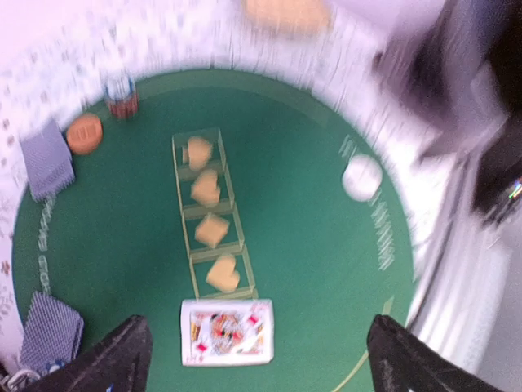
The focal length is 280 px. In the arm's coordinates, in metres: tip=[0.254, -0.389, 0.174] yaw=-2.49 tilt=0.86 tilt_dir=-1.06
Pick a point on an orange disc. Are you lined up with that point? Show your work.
Orange disc: at (84, 132)
Where the gripper would land, going straight down: (230, 316)
Offset right in the picture ≈ -0.190 m
Offset up in the picture ≈ 0.193 m
Picture right, in the arm's axes = (cos(yaw), sin(yaw)) = (cos(-2.49), sin(-2.49)) = (-0.795, -0.606)
Picture up, in the arm's axes = (-sin(yaw), cos(yaw)) = (0.606, -0.795)
Move = offset right * picture right + offset up * picture up = -0.190 * (-0.795, -0.606) + 0.193 * (0.606, -0.795) = (0.268, -0.038) m
Goal = tip + move = (0.254, -0.389) + (0.268, -0.038) = (0.522, -0.427) m
Distance to move = sqrt(0.268^2 + (-0.038)^2) = 0.271 m
Lined up (within 0.02 m)? 0.271 >= 0.02, so no
